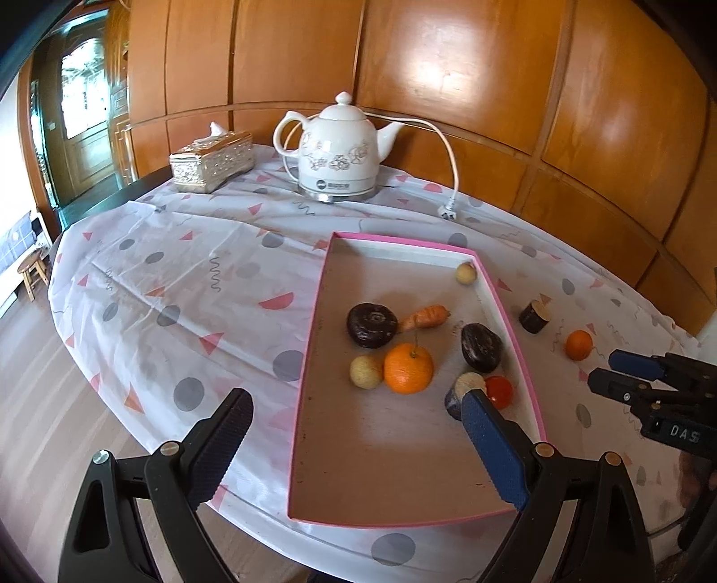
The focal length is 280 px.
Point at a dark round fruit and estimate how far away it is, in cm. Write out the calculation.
Location: (372, 324)
Edge pixels: (347, 322), (396, 330)
Apparent size = sqrt((396 - 347)^2 + (330 - 322)^2) = 50 px
True size ≈ 4.3 cm
Depth = focal length * true size / apparent size = 280 * 4.3 / 50 = 24.1 cm
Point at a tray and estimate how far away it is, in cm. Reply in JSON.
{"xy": [379, 458], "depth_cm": 17.9}
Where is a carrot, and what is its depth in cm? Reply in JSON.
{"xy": [431, 316], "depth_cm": 25.8}
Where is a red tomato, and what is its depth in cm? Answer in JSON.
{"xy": [498, 389], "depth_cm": 20.1}
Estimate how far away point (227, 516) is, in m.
0.151
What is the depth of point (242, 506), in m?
0.155
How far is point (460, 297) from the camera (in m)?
0.308
